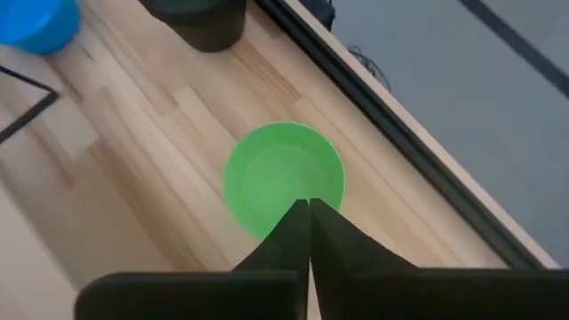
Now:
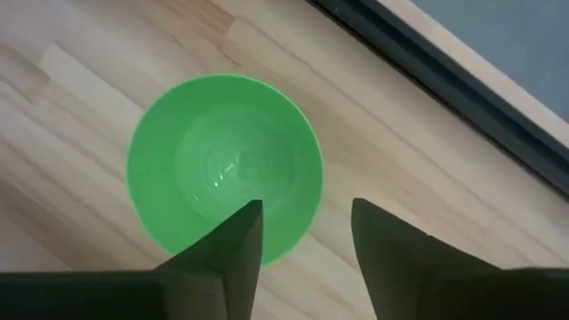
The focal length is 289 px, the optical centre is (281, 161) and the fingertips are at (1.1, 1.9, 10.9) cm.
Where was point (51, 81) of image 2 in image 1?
[178, 107]
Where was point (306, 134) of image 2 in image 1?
[338, 175]
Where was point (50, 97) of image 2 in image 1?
[174, 116]
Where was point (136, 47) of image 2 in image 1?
[238, 99]
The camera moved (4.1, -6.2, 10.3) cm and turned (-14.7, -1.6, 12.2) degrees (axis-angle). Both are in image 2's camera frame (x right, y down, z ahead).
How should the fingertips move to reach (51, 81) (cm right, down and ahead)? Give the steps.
Match in image 1: (178, 107)
Lens distortion: small
Corrected for the turn = (178, 107) rotated by (14.7, 1.6, -12.2) degrees = (162, 51)
Disparity in x = 162 - 51 = 111 px
Pixels from centre = 162 - 281 = -119 px
Depth = (focal length * move right - pixels from centre * move ahead) / disparity = (289 * 4.1 - (-119) * 10.3) / 111 = (1184.9 - (-1225.7)) / 111 = 2410.6 / 111 = 21.7 cm
Right of the camera ~ -17.5 cm
Down from the camera ~ -6.1 cm
Offset = (right, down, depth) - fingertips = (-17.5, -6.1, 21.7) - (1.1, 1.9, 10.9) = (-18.6, -8.0, 10.8) cm
Between the fingers? no
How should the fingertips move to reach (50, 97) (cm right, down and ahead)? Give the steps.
Match in image 1: (174, 116)
Lens distortion: small
Corrected for the turn = (174, 116) rotated by (14.7, 1.6, -12.2) degrees = (161, 62)
Disparity in x = 161 - 50 = 111 px
Pixels from centre = 161 - 281 = -120 px
Depth = (focal length * move right - pixels from centre * move ahead) / disparity = (289 * 4.1 - (-120) * 10.3) / 111 = (1184.9 - (-1236)) / 111 = 2420.9 / 111 = 21.8 cm
Right of the camera ~ -17.7 cm
Down from the camera ~ -4.9 cm
Offset = (right, down, depth) - fingertips = (-17.7, -4.9, 21.8) - (1.1, 1.9, 10.9) = (-18.8, -6.8, 10.9) cm
Between the fingers? no
